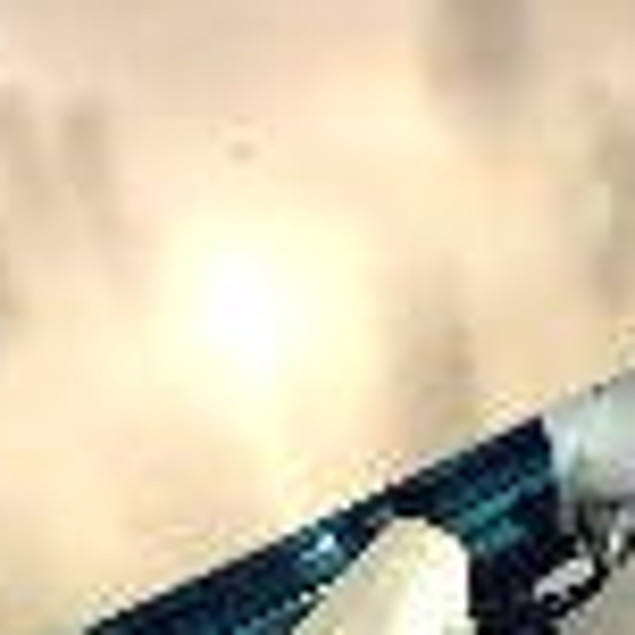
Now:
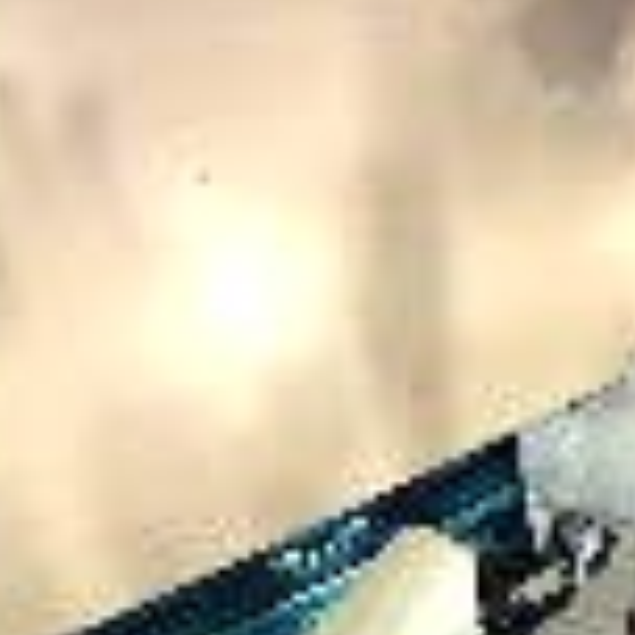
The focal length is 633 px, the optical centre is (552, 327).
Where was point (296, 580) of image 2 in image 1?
[319, 571]
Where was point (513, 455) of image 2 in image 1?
[543, 439]
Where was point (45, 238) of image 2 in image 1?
[77, 220]
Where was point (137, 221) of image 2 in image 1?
[169, 203]
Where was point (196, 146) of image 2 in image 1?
[226, 129]
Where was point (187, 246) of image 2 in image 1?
[219, 228]
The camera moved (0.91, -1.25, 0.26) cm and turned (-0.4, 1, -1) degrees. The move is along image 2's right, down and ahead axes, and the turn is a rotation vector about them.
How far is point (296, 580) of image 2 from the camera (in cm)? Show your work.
Same point in image 1: (319, 571)
Lens distortion: too large to triangulate
Depth ≈ 37.6 cm
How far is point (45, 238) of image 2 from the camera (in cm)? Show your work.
Same point in image 1: (77, 220)
Lens distortion: too large to triangulate
Depth ≈ 21.4 cm
